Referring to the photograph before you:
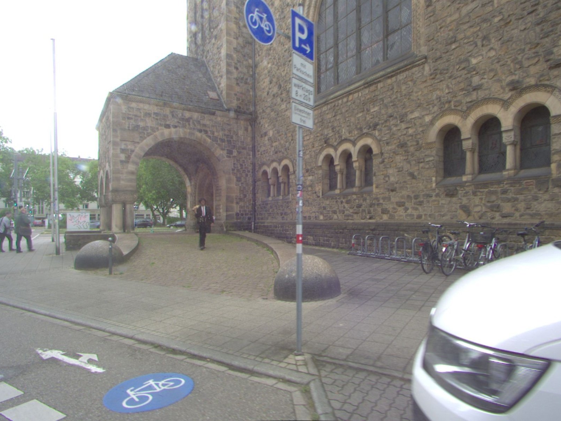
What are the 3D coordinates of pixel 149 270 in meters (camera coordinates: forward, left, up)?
(9.48, 3.54, -1.57)

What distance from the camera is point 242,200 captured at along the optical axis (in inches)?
749

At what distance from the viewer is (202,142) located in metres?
18.0

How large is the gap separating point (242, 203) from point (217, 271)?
10122 mm

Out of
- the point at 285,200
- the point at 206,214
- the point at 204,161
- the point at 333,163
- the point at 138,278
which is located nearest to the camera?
the point at 138,278

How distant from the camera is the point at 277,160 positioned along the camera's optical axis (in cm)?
1733

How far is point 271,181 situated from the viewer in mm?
17999

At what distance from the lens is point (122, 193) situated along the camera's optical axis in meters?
15.9

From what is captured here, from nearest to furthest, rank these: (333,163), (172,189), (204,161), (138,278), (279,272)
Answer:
(279,272) < (138,278) < (333,163) < (204,161) < (172,189)

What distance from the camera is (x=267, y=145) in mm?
18342

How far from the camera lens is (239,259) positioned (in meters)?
10.8

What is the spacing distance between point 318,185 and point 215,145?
6.72 m

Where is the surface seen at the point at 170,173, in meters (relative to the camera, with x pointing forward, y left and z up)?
(65.66, 20.63, 6.58)

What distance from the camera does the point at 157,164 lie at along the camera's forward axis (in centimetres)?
6544

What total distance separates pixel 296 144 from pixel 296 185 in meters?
1.82

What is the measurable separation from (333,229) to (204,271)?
5.95 meters

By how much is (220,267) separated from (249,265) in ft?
2.65

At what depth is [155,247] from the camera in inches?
521

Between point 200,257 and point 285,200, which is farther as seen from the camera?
point 285,200

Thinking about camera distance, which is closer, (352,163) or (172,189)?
(352,163)

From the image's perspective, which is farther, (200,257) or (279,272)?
(200,257)

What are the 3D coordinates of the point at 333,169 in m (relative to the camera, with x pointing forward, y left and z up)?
(14.35, -2.23, 1.63)

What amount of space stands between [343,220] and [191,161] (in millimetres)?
12447
